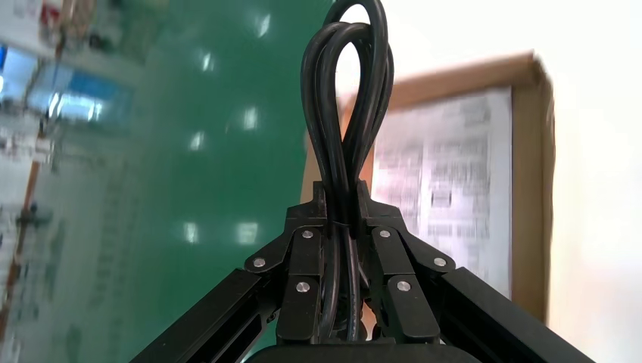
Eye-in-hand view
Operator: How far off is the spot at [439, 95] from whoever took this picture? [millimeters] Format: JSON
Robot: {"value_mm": 326}
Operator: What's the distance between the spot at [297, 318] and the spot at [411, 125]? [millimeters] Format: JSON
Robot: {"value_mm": 298}
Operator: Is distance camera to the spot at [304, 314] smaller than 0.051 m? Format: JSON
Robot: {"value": false}
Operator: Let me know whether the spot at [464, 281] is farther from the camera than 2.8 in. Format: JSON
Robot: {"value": true}
